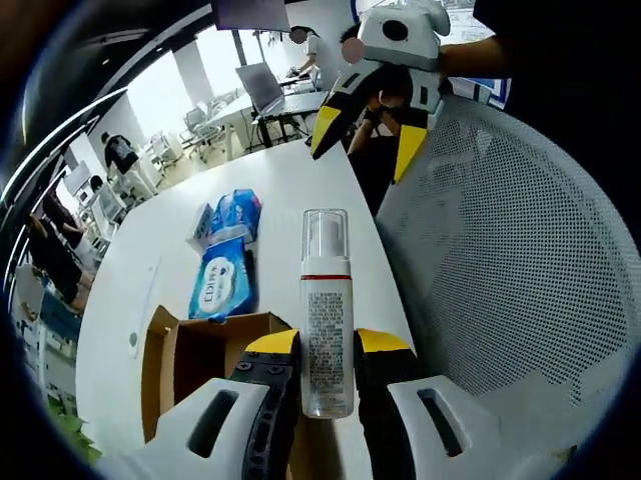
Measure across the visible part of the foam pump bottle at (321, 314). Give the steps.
Physical span ≈ 2.6 cm
Edge pixels: (300, 314), (353, 314)
Apparent span = 353 - 300 = 53 px
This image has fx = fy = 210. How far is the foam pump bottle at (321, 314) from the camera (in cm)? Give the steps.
Depth = focal length * physical span / apparent span = 210 * 2.6 / 53 = 10.3 cm
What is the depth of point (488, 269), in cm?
18.0
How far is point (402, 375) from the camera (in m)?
0.063
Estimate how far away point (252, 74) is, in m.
0.643
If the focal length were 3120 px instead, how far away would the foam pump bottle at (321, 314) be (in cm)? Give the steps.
Depth = focal length * physical span / apparent span = 3120 * 2.6 / 53 = 153.1 cm
